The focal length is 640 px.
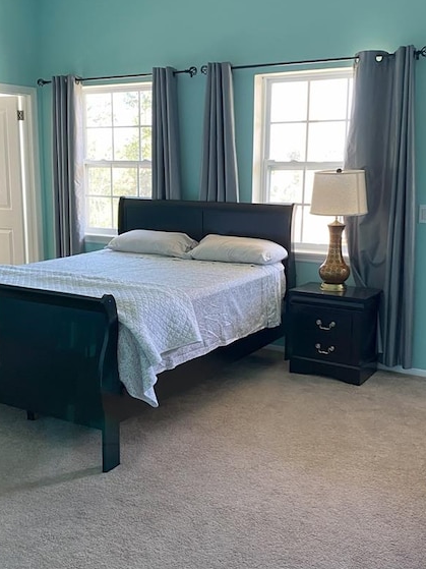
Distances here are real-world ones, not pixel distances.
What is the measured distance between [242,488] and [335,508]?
416 mm

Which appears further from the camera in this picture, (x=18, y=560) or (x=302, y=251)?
(x=302, y=251)

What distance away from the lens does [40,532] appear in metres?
2.49

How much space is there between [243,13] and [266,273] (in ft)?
6.55

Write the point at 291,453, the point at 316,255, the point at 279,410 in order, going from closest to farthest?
the point at 291,453, the point at 279,410, the point at 316,255

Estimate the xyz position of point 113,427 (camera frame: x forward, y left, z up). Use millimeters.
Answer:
(2983, 469, -669)

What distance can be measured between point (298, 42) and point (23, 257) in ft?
10.3

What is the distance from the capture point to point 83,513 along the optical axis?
2626mm

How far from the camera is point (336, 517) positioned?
2.62 m

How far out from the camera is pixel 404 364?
444 centimetres

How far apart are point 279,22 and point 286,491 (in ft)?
11.1

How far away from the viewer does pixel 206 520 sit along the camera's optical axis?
258 cm

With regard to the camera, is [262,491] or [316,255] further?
[316,255]

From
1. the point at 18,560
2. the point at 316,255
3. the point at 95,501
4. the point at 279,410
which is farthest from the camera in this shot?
the point at 316,255

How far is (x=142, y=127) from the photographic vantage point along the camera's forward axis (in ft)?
18.2

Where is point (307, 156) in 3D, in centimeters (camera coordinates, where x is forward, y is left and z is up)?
(483, -71, 96)

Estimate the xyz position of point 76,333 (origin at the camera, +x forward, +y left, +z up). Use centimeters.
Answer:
(303, 65, -23)

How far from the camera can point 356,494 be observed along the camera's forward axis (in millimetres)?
2809

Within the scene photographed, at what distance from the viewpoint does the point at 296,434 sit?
345 centimetres

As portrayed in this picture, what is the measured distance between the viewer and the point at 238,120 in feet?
16.2

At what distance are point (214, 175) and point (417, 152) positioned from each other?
1.51 m

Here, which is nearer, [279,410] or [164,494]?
[164,494]

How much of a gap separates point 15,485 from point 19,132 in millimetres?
3821
